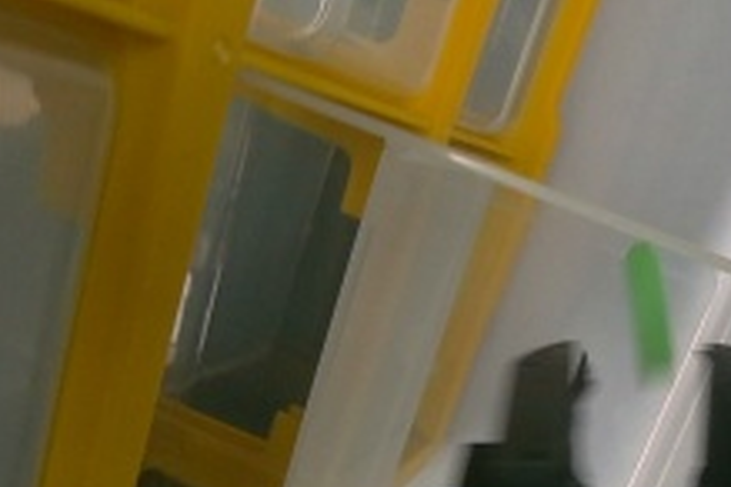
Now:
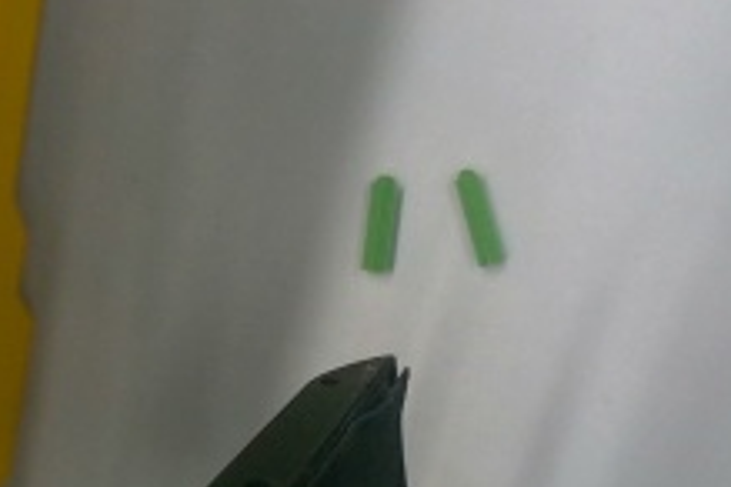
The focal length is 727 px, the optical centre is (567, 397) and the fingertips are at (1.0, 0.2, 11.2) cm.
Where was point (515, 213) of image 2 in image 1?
out of view
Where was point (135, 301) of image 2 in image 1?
[609, 187]
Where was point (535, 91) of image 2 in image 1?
out of view
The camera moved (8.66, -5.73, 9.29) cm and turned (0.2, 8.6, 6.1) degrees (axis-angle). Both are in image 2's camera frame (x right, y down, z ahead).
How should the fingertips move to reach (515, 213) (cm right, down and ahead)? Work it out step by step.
In image 1: out of view, so can't triangulate
Estimated depth ~ 19.9 cm
Right of the camera = (x - centre x) * depth / focal length = (515 - 567) * 19.9 / 727 = -1.4 cm
Down from the camera = (y - centre y) * depth / focal length = (213 - 397) * 19.9 / 727 = -5.0 cm
From the fingertips = (right, down, depth) - fingertips = (-1.4, -5.0, 19.9) - (1.0, 0.2, 11.2) = (-2.4, -5.2, 8.7) cm
Between the fingers? no
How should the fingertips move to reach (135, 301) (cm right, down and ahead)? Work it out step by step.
In image 1: (609, 187)
Lens distortion: small
With the camera's turn undone = (609, 187) rotated by (-0.2, -8.6, -6.1) degrees = (477, 191)
Parallax in x = 477 - 135 = 342 px
Pixels from centre = 477 - 567 = -90 px
Depth = (focal length * move right - pixels from centre * move ahead) / parallax = (727 * 8.66 - (-90) * 9.29) / 342 = (6295.82 - (-836.1)) / 342 = 7131.92 / 342 = 20.9 cm
Right of the camera ~ -12.6 cm
Down from the camera ~ -2.8 cm
From the fingertips = (right, down, depth) - fingertips = (-12.6, -2.8, 20.9) - (1.0, 0.2, 11.2) = (-13.6, -3.0, 9.7) cm
Between the fingers? no
